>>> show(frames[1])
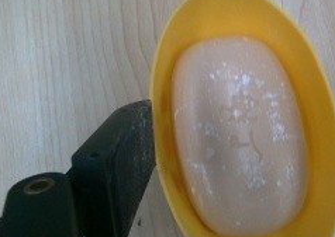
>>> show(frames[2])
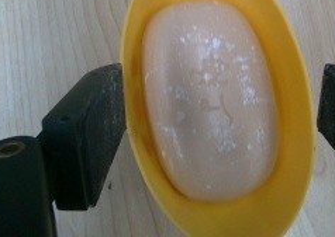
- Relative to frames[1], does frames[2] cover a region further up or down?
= down
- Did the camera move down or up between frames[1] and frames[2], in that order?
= down
